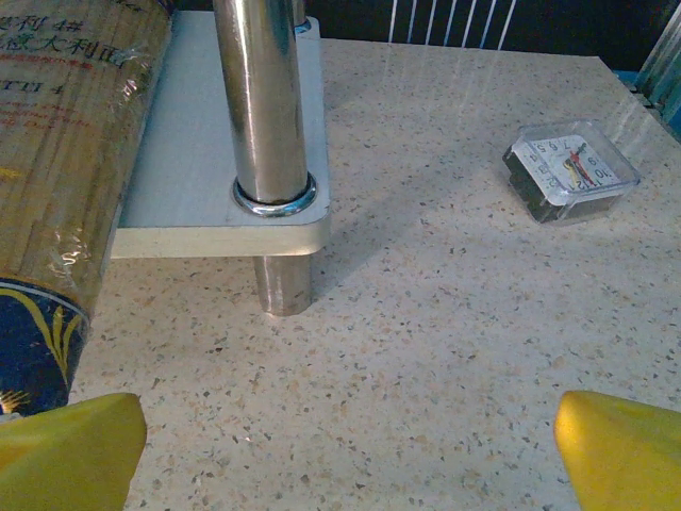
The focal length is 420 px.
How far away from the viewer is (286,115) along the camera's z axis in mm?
124

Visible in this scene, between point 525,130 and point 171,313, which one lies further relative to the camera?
point 525,130

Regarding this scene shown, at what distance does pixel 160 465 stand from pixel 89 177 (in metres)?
0.102

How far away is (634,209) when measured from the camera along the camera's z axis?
0.854ft

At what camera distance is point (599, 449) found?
0.079m

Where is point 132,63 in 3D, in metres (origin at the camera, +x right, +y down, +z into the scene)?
(-0.089, -0.083, 0.175)

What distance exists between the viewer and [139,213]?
0.461 ft

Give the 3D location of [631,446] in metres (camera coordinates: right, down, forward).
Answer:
(0.049, 0.032, 0.070)

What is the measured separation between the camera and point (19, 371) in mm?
88

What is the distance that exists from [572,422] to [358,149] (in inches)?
8.99

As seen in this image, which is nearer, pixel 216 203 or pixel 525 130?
pixel 216 203

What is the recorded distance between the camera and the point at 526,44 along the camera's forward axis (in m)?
0.413

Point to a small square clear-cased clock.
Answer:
(569, 171)

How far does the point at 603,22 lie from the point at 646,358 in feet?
1.189

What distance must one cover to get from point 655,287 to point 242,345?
0.701 feet

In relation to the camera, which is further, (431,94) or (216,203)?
(431,94)

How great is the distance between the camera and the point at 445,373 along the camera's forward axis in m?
0.178

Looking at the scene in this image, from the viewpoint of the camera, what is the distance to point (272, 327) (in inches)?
7.42
